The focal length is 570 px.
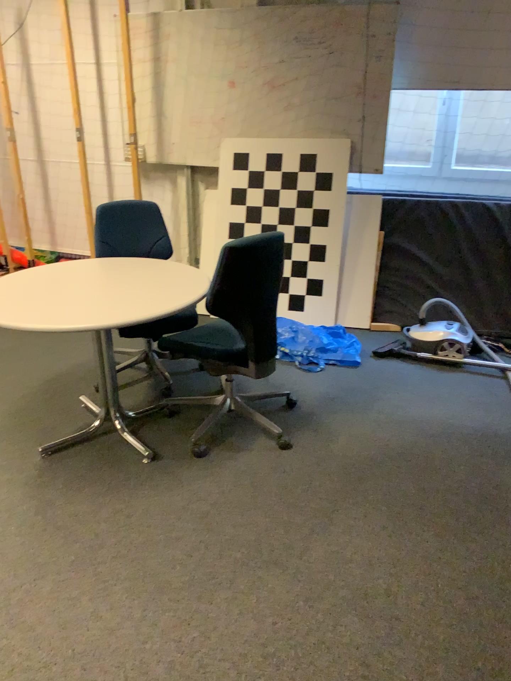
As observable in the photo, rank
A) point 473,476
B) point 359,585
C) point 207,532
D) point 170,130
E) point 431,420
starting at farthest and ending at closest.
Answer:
point 170,130 → point 431,420 → point 473,476 → point 207,532 → point 359,585

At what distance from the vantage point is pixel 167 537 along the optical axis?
6.72 feet

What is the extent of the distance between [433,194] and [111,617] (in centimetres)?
331

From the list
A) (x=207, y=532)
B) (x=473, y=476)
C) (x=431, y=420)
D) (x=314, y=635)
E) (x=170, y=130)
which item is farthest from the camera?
(x=170, y=130)

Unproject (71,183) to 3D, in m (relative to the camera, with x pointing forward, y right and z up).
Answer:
(4.86, -1.57, 1.28)

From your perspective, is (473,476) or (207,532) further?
(473,476)

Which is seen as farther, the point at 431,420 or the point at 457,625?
the point at 431,420

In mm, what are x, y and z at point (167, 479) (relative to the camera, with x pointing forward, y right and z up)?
(2373, -364, -612)

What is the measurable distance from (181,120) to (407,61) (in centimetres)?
162

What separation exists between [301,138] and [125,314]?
7.63 feet

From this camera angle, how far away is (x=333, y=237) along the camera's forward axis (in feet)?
12.9

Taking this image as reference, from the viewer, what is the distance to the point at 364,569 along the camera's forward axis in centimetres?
192

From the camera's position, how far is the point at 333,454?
254 cm

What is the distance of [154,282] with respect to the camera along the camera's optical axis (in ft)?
8.25

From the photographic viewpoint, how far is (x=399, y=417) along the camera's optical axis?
2.85 m

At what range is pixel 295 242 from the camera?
12.9 feet

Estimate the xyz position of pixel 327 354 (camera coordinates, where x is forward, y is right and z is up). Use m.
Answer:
(3.44, 0.44, -0.13)

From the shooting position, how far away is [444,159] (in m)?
4.17

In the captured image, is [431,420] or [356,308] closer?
[431,420]

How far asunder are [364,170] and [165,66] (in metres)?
1.63

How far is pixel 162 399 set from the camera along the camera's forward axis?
2.94 meters

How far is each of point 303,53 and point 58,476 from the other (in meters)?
3.00

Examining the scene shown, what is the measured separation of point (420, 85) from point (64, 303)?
2754 millimetres
